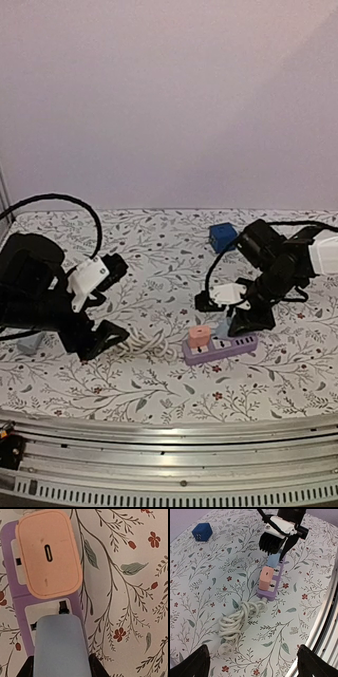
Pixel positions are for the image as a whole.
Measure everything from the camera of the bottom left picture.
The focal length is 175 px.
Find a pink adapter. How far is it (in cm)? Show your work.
Location: (49, 553)
Opposite edges: (39, 511), (58, 596)
Size in pixels = √((58 - 39)² + (596 - 511)²) = 87 px
Real size ≈ 4.2 cm
Distance = focal length · real size / size in pixels = 175 · 4.2 / 87 = 8.4 cm
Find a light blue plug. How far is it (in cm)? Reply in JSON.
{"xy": [61, 656], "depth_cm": 7.3}
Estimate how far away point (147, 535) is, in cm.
16.4
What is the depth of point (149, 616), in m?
0.164
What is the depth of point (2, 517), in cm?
15.2
